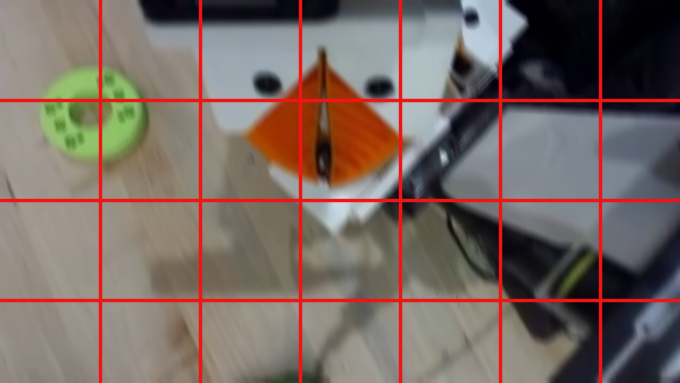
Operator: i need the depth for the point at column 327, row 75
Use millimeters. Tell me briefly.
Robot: Depth: 115 mm.
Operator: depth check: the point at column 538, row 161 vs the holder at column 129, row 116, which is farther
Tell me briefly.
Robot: Probably the holder at column 129, row 116.
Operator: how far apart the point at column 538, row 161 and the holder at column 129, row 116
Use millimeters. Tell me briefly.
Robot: That's roughly 340 mm.
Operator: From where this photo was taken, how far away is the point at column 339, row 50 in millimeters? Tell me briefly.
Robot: Depth: 102 mm.
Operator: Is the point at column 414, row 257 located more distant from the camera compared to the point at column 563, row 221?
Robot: Yes
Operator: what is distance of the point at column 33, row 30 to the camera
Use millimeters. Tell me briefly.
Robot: It's 382 mm away.
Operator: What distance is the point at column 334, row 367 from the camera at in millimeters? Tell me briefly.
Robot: It's about 353 mm away.
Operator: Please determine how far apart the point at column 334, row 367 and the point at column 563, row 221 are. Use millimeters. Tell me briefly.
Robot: Close to 272 mm.
